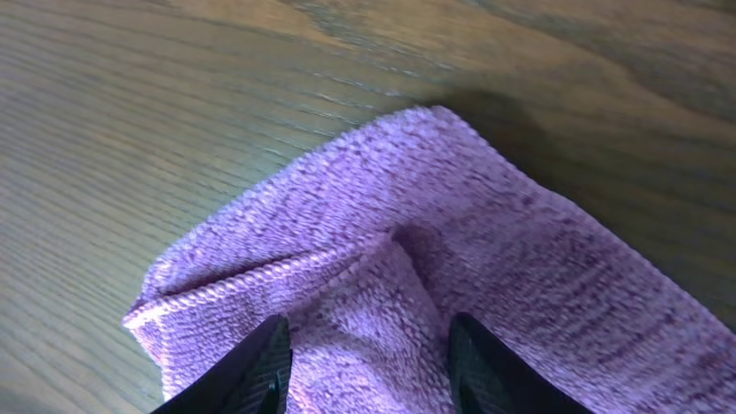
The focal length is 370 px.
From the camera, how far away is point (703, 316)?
0.088 m

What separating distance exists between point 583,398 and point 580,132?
0.228 feet

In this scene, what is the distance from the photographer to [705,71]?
0.275 ft

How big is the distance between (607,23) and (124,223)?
0.561ft

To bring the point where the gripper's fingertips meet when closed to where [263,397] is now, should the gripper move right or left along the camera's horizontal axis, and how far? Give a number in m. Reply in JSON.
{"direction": "left", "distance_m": 0.020}

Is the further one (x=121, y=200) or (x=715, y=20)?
(x=121, y=200)

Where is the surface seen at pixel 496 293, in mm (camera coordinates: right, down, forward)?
(35, 23, 98)

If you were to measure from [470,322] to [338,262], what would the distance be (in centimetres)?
3.9

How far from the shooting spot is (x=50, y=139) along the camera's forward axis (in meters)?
0.153

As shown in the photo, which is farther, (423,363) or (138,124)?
(138,124)

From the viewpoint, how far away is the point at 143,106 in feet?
0.444

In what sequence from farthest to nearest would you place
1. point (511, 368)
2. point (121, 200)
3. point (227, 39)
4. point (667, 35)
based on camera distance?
point (121, 200) → point (227, 39) → point (667, 35) → point (511, 368)

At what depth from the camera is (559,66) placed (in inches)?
3.65

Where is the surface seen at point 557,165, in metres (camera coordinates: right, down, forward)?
(0.050, -0.010, 0.096)

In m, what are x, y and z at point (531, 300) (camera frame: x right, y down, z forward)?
(0.044, 0.025, 0.097)

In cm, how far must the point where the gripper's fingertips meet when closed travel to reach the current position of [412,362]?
1.5

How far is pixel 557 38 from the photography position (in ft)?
0.302

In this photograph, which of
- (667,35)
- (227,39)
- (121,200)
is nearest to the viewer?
(667,35)

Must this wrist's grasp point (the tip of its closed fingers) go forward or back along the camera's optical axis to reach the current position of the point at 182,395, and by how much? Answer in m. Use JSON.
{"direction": "back", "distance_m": 0.037}

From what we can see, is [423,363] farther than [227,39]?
No

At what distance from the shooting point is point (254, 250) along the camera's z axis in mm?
109

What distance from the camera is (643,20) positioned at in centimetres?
8.6

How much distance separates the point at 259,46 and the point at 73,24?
8.3cm

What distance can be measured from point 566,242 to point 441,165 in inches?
1.46

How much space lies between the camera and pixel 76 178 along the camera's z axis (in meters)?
0.151

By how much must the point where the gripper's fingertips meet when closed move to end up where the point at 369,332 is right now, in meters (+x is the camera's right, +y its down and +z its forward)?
(0.002, -0.001, 0.005)

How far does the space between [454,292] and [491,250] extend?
15 mm
